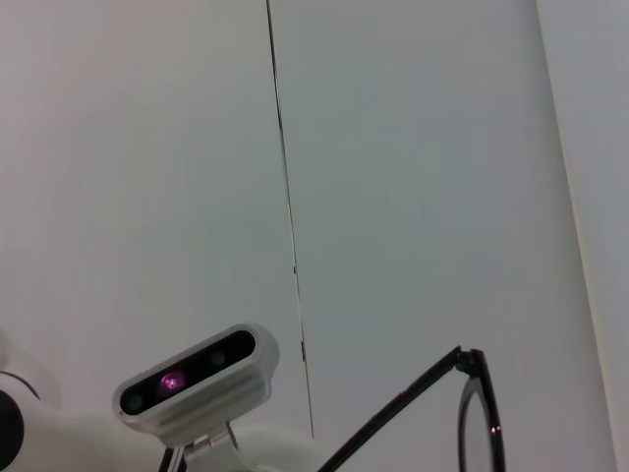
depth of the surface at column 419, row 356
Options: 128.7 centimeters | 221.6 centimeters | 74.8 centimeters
74.8 centimeters
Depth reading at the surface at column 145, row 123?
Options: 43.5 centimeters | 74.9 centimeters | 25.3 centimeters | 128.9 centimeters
74.9 centimeters
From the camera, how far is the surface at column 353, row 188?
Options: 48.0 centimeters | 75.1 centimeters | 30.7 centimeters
75.1 centimeters
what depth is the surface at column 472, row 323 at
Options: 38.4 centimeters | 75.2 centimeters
75.2 centimeters
